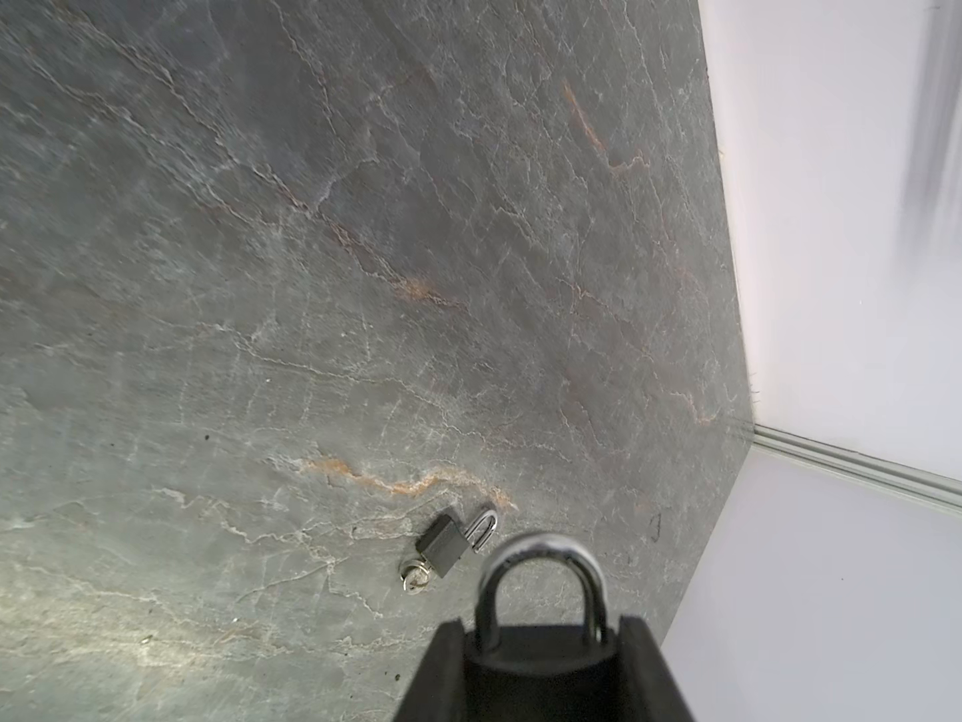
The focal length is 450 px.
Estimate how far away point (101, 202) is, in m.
0.155
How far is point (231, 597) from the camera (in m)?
0.216
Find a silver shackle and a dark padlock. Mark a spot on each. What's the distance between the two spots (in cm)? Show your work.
Silver shackle: at (534, 545), depth: about 8.7 cm
Dark padlock: at (539, 670), depth: about 7.9 cm
Difference across the image: about 1.8 cm
Depth difference = 8.7 - 7.9 = 0.8 cm
Distance = sqrt(difference across the image^2 + depth difference^2) = sqrt(1.8^2 + 0.8^2) = 2.0 cm
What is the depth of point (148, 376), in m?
0.175
